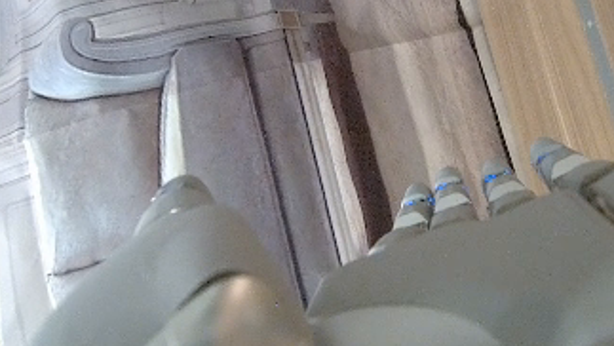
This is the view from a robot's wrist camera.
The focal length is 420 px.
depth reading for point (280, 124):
48.4 cm
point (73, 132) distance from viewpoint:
51.2 cm
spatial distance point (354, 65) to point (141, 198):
27.2 cm
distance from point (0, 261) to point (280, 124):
34.1 cm
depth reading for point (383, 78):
49.3 cm
